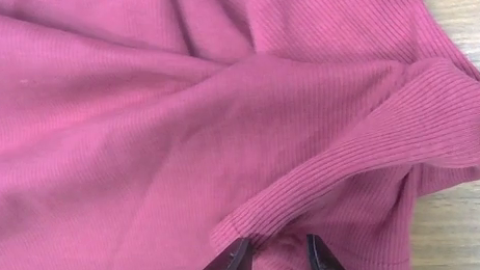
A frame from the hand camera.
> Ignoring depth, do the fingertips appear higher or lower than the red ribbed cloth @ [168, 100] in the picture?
Lower.
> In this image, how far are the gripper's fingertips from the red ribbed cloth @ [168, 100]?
Approx. 66 mm.
